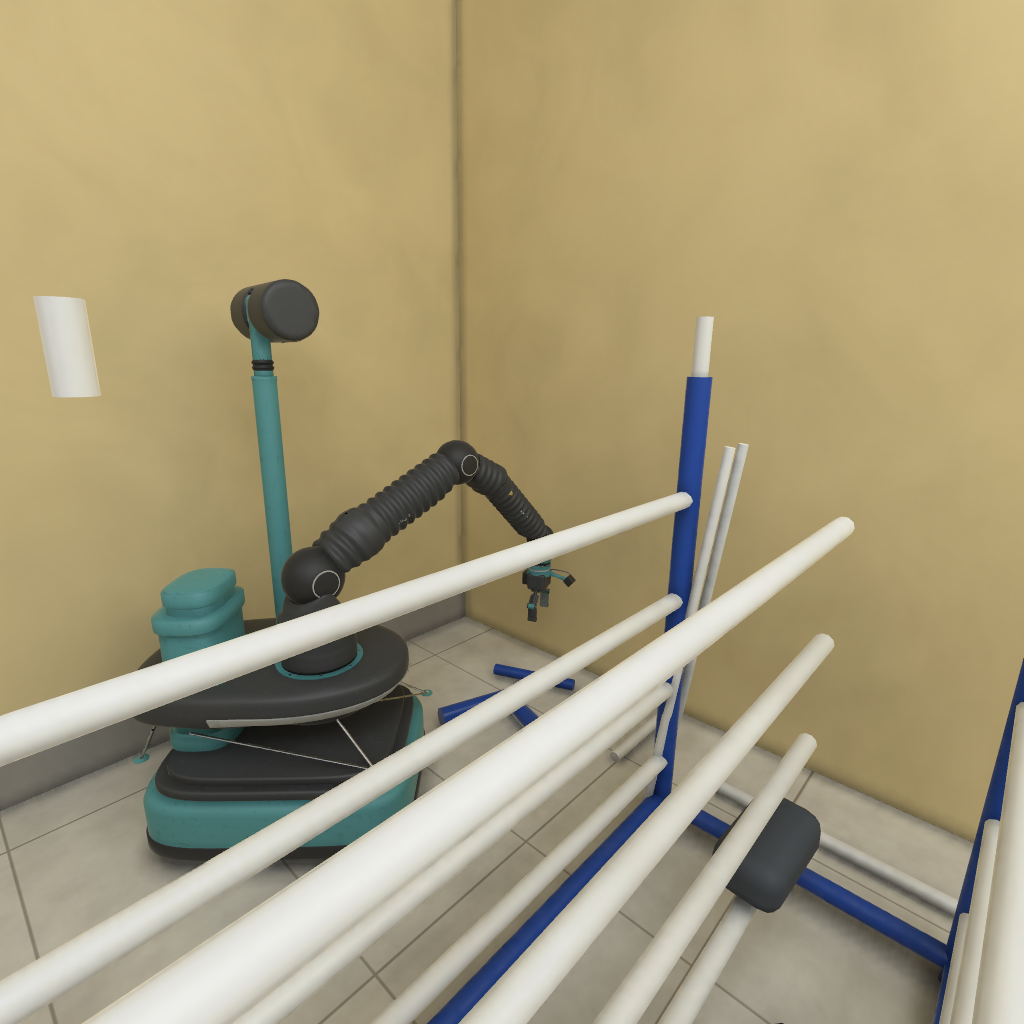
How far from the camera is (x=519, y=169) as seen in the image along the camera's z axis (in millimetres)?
1643

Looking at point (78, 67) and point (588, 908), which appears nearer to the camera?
point (588, 908)

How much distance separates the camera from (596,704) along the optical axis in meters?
0.405

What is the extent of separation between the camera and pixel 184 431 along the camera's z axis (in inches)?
53.99

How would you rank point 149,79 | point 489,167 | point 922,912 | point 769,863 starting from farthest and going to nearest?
point 489,167
point 149,79
point 922,912
point 769,863

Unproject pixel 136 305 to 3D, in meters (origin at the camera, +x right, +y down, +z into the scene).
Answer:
(-0.820, -0.451, 1.255)

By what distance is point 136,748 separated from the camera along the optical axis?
1.405m

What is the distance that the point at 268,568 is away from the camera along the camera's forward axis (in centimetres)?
158.9

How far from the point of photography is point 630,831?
1.129 metres

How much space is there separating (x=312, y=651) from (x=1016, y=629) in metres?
1.330

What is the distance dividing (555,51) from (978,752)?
1.898 meters

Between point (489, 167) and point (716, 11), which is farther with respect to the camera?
point (489, 167)

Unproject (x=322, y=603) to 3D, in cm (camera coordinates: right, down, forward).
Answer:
(-36.9, 17.8, 112.0)

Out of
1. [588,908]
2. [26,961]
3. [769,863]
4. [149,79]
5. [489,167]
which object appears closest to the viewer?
[588,908]

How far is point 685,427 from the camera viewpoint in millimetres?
1027

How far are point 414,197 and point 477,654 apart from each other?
1430 mm

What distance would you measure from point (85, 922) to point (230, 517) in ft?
2.798

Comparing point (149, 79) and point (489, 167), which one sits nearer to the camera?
point (149, 79)

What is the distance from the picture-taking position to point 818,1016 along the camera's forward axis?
86.2 centimetres

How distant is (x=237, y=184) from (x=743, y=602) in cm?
145.7

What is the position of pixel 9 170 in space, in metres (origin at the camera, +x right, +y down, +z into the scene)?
(-0.937, -0.637, 1.072)

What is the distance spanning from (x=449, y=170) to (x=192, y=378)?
1022mm

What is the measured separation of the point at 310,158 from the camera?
4.818ft
